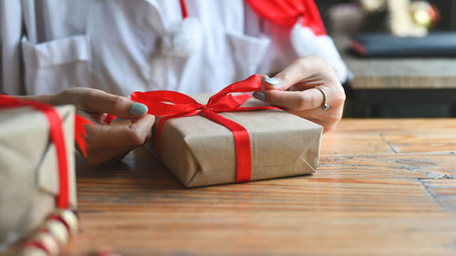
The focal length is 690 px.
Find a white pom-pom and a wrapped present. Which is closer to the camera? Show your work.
White pom-pom: at (182, 38), depth ~ 95.1 cm
Wrapped present: at (230, 137), depth ~ 66.5 cm
Depths: 66.5 < 95.1
Answer: wrapped present
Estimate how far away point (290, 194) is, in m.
0.663
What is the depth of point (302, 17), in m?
1.026
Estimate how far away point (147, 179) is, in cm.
69.9
